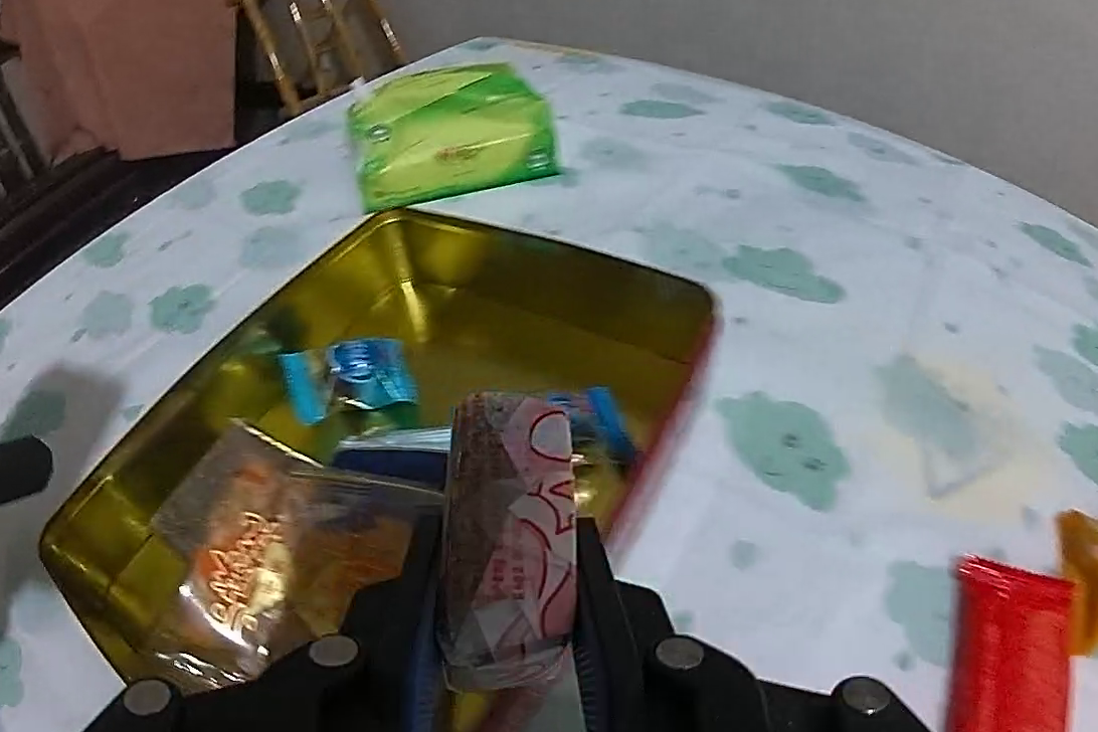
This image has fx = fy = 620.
Suppose a depth-based mist overlay is applied to the picture. Which of the green tissue pack or the pink-and-brown wrapped snack would be hidden more by the mist?
the green tissue pack

To fill a windowsill from end to end, which would you need a smaller number of, the green tissue pack or the pink-and-brown wrapped snack?
the green tissue pack

Would recording the width of the pink-and-brown wrapped snack in place of the width of the green tissue pack underestimate or overestimate the true width of the green tissue pack?
underestimate

Considering only the green tissue pack and the pink-and-brown wrapped snack, is the pink-and-brown wrapped snack in the foreground or the background?
the foreground

